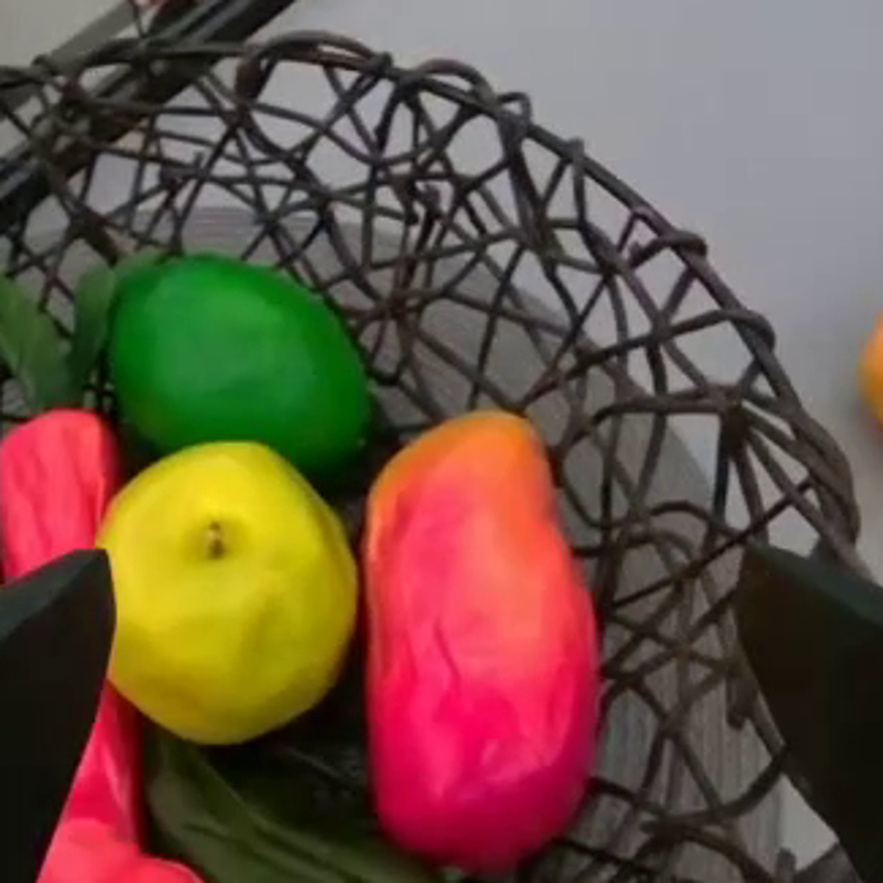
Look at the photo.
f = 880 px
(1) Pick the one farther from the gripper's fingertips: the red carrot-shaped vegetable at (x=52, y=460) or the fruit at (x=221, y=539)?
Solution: The red carrot-shaped vegetable.
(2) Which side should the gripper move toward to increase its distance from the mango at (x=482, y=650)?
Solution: Left.
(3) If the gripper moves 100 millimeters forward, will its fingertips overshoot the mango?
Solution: Yes.
